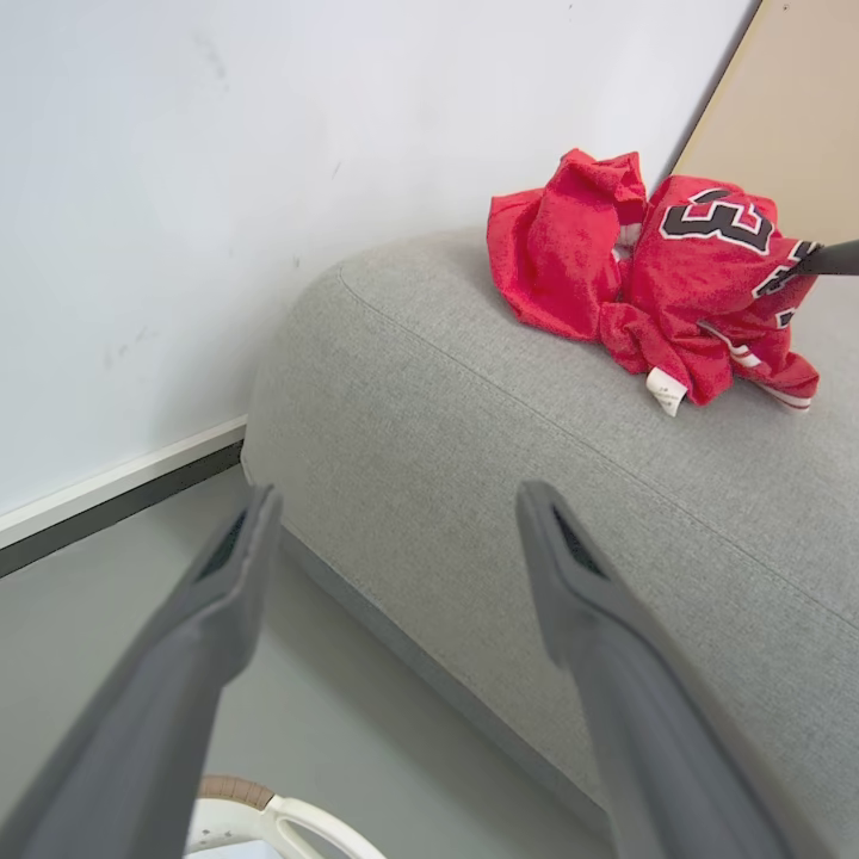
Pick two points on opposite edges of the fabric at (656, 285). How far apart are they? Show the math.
True size ≈ 21.9 cm
Edges: (487, 233), (789, 326)
Size in the image = √((789 - 487)² + (326 - 233)²) = 316 px
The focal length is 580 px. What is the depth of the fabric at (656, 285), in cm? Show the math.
Depth = focal length · true size / size in the image = 580 · 21.9 / 316 = 40.2 cm
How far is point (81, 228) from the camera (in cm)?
40.7
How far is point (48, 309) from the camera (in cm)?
42.4
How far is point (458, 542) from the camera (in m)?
0.41
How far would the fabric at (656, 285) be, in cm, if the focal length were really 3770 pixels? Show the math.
Depth = focal length · true size / size in the image = 3770 · 21.9 / 316 = 261.3 cm
